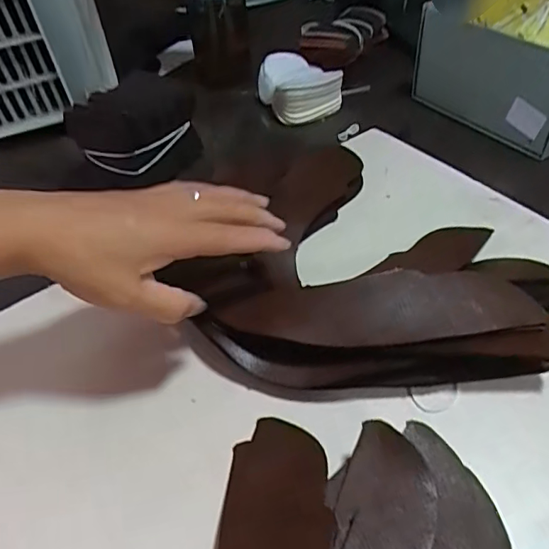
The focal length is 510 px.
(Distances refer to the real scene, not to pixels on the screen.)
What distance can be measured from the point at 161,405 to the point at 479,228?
0.312 meters

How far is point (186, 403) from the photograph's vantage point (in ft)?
1.152

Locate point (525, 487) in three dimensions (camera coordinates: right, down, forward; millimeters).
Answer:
(146, 124, 299)

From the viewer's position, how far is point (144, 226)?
294 millimetres

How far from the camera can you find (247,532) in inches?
10.53

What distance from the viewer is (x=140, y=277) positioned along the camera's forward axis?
0.978 ft

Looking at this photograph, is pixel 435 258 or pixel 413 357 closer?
pixel 413 357

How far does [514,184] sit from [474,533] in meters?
0.357

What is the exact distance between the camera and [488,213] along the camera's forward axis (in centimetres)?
47.6

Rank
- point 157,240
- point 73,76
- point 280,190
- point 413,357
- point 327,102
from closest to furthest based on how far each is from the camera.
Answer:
point 157,240
point 413,357
point 280,190
point 327,102
point 73,76

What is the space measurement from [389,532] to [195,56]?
801mm

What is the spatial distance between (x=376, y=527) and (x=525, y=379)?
164 millimetres

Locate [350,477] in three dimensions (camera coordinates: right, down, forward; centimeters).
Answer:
(4.0, 10.8, 27.4)

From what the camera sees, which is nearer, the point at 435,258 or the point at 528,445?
the point at 528,445

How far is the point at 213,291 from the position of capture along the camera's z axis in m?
0.379

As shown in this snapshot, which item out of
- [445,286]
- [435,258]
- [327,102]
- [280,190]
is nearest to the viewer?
[445,286]

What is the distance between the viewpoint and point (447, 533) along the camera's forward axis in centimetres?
25.4

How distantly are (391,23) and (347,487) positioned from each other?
2.503ft

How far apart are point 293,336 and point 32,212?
0.172 meters

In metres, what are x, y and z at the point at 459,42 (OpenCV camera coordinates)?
(0.217, -0.272, 0.603)

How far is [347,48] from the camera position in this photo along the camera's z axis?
2.476 feet

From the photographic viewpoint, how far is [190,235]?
0.308 metres

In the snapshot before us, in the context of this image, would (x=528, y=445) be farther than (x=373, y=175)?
No
